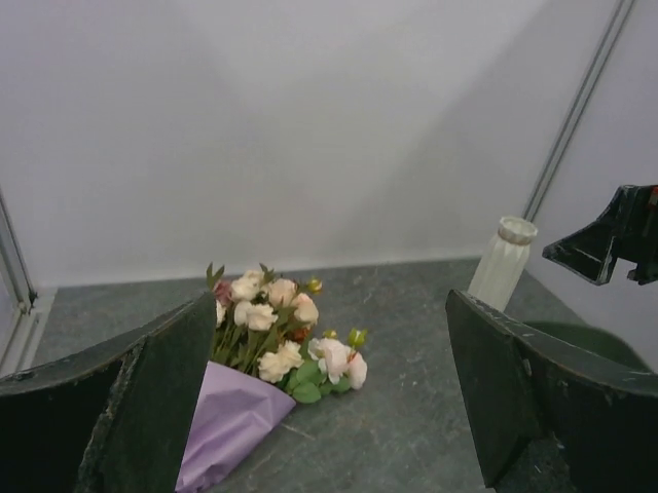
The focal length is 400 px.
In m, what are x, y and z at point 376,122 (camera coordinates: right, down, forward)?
(0.086, -0.259, 0.829)

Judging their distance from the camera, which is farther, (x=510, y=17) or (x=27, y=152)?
(x=510, y=17)

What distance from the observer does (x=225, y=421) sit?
20.23 inches

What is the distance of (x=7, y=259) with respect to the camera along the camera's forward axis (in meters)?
0.714

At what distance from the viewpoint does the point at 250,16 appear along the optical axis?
25.72 inches

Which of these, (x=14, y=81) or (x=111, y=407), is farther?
(x=14, y=81)

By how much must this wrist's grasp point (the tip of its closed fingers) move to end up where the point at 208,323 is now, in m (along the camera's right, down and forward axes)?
(-0.042, 0.007, -0.010)

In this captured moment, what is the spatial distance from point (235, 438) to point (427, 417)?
309 mm

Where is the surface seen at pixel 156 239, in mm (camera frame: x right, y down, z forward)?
(-361, -17, 813)

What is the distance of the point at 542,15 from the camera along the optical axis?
817 mm

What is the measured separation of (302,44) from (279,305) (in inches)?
17.90

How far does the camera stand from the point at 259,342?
1.938ft

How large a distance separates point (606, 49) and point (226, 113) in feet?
2.746

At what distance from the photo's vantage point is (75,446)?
0.070 metres

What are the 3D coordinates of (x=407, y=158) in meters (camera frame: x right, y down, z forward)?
(0.163, -0.200, 0.901)

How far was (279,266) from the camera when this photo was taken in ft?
3.076

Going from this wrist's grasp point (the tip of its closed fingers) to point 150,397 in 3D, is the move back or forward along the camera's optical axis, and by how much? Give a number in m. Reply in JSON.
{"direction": "back", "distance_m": 0.052}

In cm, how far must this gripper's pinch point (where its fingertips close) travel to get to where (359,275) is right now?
80.8

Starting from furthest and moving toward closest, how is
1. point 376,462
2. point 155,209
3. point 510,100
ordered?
point 510,100
point 155,209
point 376,462

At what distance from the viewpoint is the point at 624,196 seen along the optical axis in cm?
36.5

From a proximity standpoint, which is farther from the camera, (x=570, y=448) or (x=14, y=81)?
(x=14, y=81)

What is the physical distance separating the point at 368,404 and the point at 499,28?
2.507 feet

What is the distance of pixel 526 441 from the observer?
0.088 meters

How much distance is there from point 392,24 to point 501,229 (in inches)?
16.91

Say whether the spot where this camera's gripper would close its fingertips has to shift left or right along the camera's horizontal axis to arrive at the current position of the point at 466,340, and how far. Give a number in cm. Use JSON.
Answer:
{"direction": "right", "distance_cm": 4.3}

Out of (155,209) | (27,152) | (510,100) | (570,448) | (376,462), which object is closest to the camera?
(570,448)
